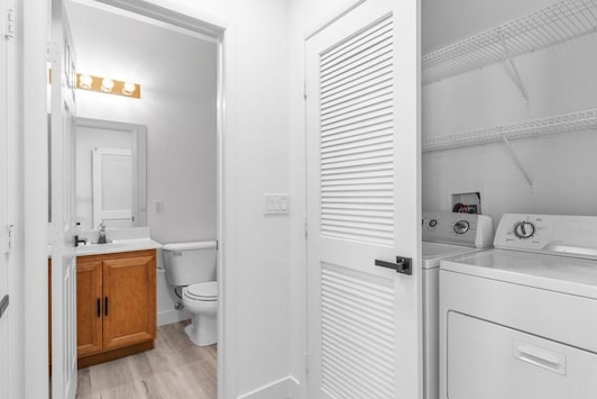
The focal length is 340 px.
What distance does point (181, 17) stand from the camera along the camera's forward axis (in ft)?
5.77

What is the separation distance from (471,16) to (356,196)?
1.24m

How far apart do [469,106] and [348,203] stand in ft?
3.01

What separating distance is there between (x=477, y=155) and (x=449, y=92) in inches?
16.9

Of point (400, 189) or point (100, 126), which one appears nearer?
point (400, 189)

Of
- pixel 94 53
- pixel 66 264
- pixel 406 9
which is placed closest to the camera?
pixel 406 9

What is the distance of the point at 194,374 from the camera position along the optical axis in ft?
7.77

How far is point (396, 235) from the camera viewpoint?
1382 mm

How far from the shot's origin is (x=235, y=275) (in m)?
1.87

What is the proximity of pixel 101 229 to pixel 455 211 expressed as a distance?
9.03ft

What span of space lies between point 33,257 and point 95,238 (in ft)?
5.80

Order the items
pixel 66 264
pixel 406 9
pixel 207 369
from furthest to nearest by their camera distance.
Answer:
pixel 207 369, pixel 66 264, pixel 406 9

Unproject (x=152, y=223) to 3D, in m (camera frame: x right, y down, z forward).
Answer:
(-1.36, 0.22, 3.27)

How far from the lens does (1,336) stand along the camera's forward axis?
3.69 feet

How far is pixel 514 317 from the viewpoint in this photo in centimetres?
105

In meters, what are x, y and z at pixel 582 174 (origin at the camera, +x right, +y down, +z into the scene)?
(1.23, -0.11, 1.43)

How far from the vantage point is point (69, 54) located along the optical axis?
72.5 inches

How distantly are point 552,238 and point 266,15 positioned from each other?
1859mm

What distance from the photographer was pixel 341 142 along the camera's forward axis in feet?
5.54

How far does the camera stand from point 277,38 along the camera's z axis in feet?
6.75

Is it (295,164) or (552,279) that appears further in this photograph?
(295,164)

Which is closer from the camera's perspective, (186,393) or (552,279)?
(552,279)

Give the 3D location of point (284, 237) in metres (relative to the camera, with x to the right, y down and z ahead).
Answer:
(-0.08, 0.23, 2.06)
